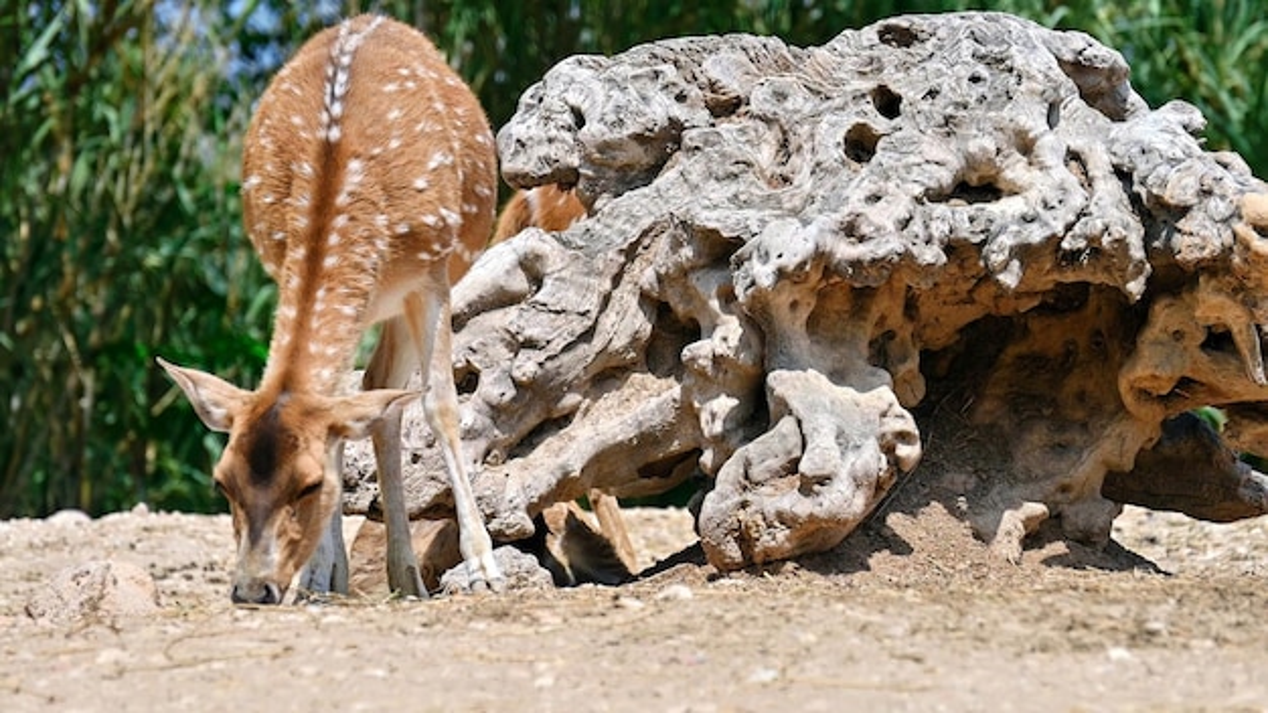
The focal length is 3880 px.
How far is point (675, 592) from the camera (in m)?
10.043
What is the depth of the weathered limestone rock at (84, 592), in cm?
1108.6
